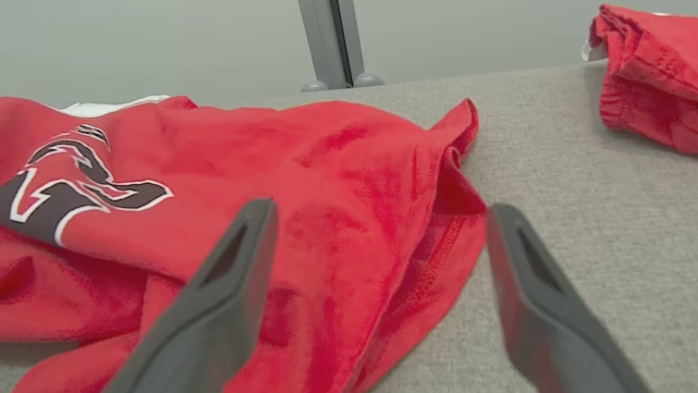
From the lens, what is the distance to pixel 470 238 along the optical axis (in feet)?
0.71

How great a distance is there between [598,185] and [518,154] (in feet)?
0.15

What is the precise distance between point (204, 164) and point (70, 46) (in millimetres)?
541

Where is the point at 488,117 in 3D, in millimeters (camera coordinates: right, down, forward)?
(81, -47, 305)

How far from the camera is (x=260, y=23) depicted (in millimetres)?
644

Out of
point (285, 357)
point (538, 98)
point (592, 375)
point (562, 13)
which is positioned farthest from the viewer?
point (562, 13)

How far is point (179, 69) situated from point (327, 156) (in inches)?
20.27

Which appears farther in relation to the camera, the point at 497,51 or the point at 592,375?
the point at 497,51

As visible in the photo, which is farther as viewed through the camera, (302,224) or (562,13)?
(562,13)

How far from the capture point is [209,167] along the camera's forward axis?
26.7 centimetres

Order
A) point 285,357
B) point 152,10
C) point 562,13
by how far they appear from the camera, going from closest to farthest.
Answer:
point 285,357 → point 562,13 → point 152,10

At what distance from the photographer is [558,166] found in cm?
25.0

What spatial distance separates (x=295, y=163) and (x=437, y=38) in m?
0.46

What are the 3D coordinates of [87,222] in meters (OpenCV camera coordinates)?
(-0.090, 0.009, 0.190)

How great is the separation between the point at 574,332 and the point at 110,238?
0.16 m

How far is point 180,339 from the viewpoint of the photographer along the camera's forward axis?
77mm

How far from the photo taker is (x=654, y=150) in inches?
9.73

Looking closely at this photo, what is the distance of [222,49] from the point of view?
2.194 ft

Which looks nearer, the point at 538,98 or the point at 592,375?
the point at 592,375

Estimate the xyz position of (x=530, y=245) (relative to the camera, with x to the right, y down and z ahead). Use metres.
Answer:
(0.032, 0.008, 0.091)

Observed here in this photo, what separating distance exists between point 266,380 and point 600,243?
136 millimetres

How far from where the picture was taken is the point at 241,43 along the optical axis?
66.2 cm

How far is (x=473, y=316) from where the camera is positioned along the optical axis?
0.617 ft
